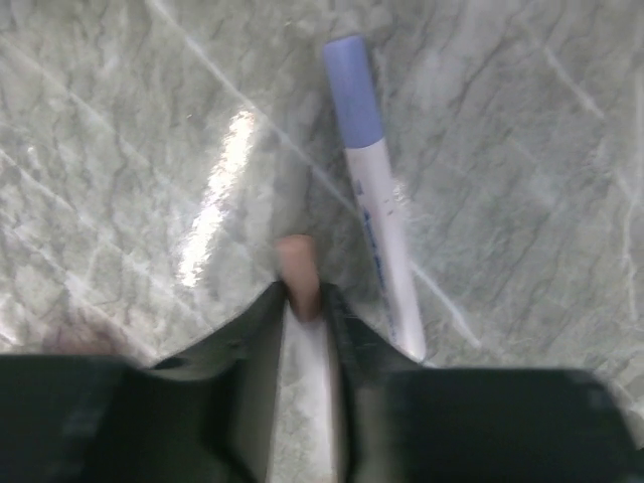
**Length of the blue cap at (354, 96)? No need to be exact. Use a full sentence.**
At its longest, the blue cap at (354, 96) measures roughly 3 cm.

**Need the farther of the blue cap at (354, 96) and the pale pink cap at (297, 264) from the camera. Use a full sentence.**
Of the blue cap at (354, 96) and the pale pink cap at (297, 264), the camera is farther from the pale pink cap.

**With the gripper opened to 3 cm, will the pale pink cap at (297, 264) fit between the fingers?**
yes

